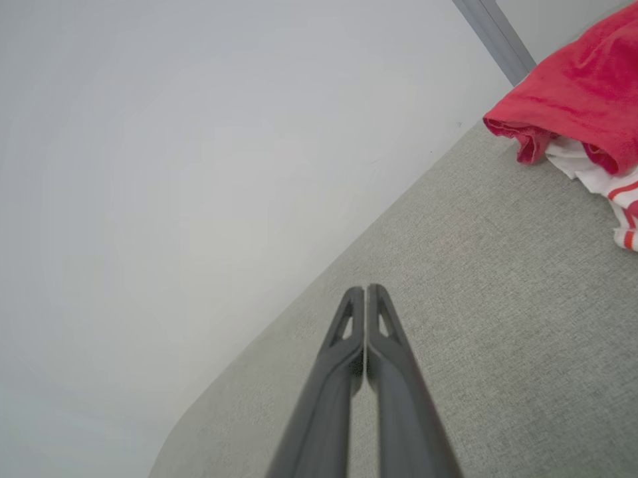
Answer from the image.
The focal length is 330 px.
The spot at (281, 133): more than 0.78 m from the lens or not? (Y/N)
N.
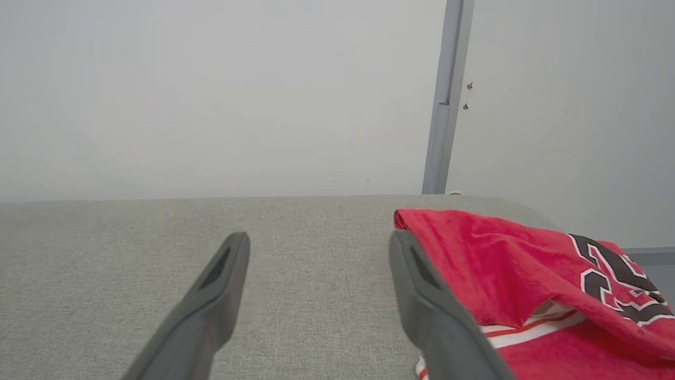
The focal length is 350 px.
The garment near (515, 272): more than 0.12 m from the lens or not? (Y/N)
Y.
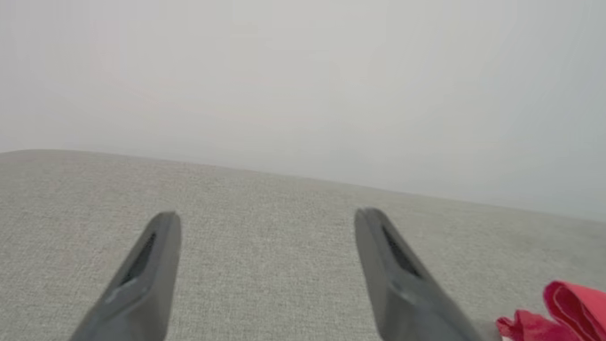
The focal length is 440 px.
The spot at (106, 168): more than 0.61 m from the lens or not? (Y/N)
N.
